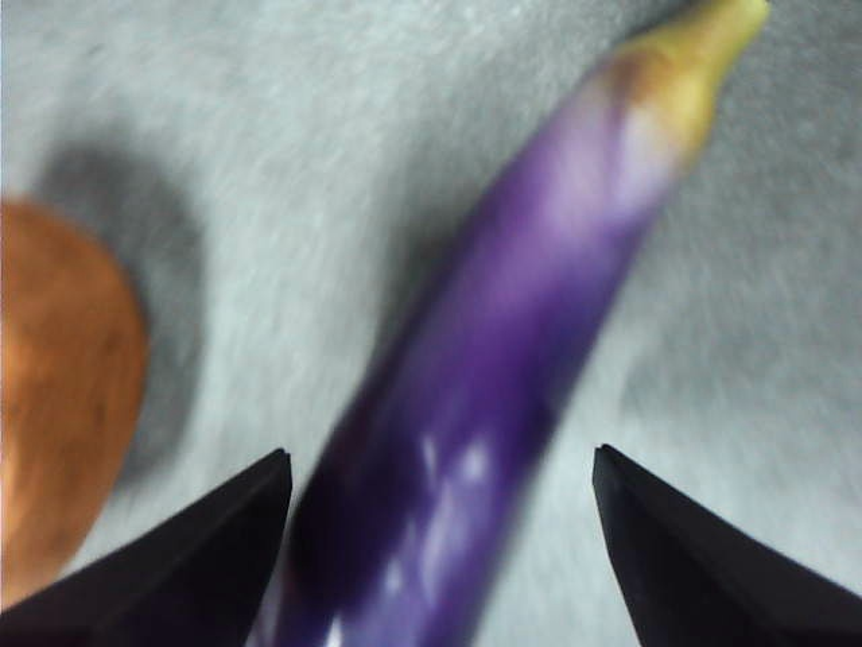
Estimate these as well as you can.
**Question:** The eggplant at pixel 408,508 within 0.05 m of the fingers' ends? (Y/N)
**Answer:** Y

